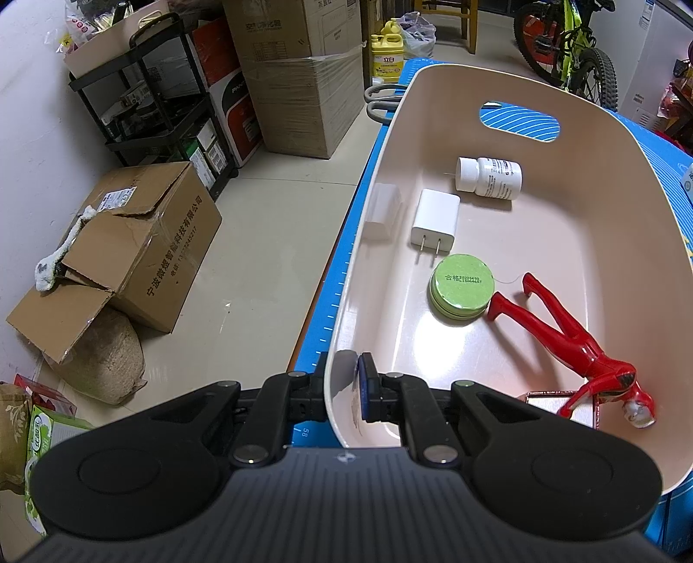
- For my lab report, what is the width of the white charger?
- Approx. 34mm
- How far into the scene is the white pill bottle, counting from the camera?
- Approx. 263mm
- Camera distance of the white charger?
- Approx. 251mm
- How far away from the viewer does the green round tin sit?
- Approx. 224mm
